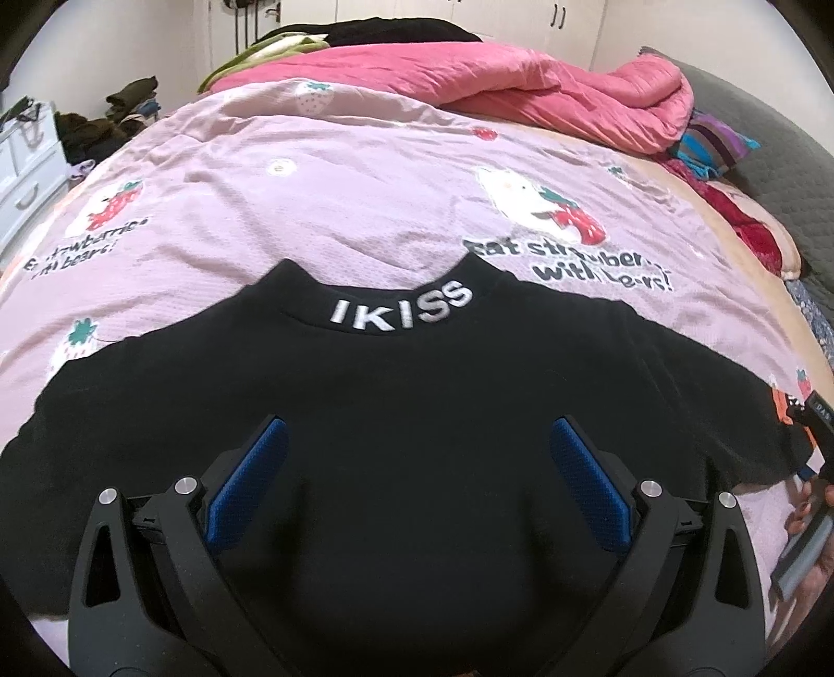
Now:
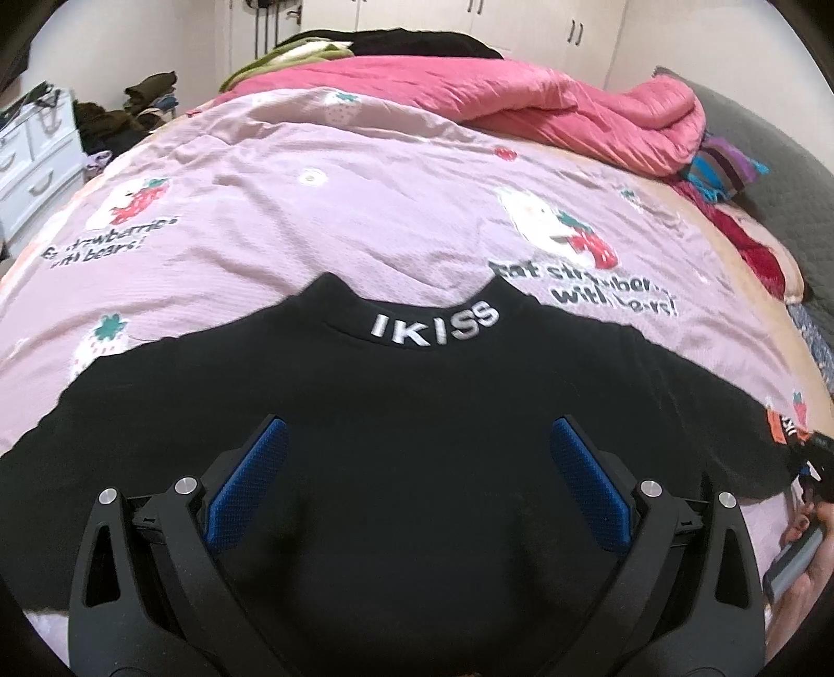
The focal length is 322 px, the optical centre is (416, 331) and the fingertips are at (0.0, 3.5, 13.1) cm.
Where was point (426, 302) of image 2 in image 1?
[394, 285]
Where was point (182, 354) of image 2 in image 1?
[145, 352]
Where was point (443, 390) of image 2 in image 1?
[408, 378]
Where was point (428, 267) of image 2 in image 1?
[397, 248]
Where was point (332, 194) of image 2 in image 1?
[301, 182]
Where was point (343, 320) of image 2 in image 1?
[302, 307]
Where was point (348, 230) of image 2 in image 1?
[314, 217]
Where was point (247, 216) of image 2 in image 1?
[213, 210]
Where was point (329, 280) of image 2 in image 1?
[287, 268]
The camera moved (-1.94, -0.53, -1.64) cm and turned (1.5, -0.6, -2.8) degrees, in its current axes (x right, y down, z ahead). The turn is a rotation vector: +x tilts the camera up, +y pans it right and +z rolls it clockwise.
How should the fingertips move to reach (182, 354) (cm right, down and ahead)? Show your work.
Match in image 1: (145, 352)
Lens distortion: too large to triangulate
Depth by eye ~ 16.1 cm
Right of the camera ~ -14.6 cm
Down from the camera ~ 1.4 cm
From the fingertips = (right, down, depth) - fingertips = (-14.6, 1.4, 16.1) - (0.0, 3.5, 13.1) = (-14.6, -2.1, 3.0) cm
Between the fingers? no
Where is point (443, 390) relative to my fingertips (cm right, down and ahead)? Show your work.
Match in image 1: (408, 378)
Lens distortion: small
Without the rotation = (408, 378) rotated by (-1.5, 0.6, 2.8) degrees = (409, 386)
Parallax in x = 409 - 443 = -34 px
Pixels from centre = 409 - 416 = -7 px
Depth = (focal length * move right - pixels from centre * move ahead) / parallax = (322 * (-1.94) - (-7) * (-1.64)) / (-34) = (-624.68 - 11.48) / (-34) = -636.16 / (-34) = 18.7 cm
Right of the camera = (x - centre x) * depth / focal length = (443 - 416) * 18.7 / 322 = 1.6 cm
Down from the camera = (y - centre y) * depth / focal length = (390 - 331) * 18.7 / 322 = 3.4 cm
From the fingertips = (right, down, depth) - fingertips = (1.6, 3.4, 18.7) - (0.0, 3.5, 13.1) = (1.6, -0.1, 5.6) cm
Between the fingers? no
